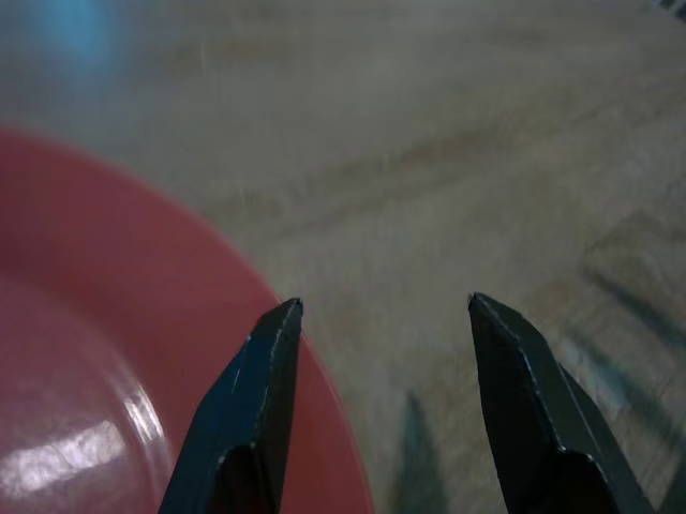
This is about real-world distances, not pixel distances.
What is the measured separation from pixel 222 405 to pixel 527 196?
0.225 m

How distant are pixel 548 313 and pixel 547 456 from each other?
0.140 m

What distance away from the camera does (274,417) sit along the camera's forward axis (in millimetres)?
74

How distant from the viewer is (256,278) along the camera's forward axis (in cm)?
11.4

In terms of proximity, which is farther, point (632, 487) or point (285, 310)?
point (285, 310)

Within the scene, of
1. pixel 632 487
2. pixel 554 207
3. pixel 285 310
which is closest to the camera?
pixel 632 487

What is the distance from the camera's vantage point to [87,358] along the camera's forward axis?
0.119m

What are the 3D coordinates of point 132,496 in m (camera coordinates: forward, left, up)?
(0.107, 0.053, -0.058)

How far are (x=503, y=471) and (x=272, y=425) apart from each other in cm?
4.4

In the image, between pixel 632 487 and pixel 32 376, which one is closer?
pixel 632 487

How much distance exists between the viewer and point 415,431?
141 millimetres

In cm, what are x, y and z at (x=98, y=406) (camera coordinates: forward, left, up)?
(11.4, 6.6, -3.8)

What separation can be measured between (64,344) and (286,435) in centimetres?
7.7

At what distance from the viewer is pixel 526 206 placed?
24.1 cm

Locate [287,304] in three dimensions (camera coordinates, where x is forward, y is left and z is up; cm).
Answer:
(9.7, 1.3, -1.0)

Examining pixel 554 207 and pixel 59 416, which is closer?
pixel 59 416

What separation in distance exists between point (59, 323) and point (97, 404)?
27 millimetres

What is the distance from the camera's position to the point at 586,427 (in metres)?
0.067

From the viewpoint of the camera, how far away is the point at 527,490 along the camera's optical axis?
0.076 m

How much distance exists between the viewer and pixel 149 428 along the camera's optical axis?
0.379 ft

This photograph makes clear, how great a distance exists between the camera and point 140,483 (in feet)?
0.357

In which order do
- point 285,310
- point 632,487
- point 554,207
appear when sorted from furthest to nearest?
point 554,207 → point 285,310 → point 632,487

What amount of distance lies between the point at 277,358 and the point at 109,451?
6.4 cm
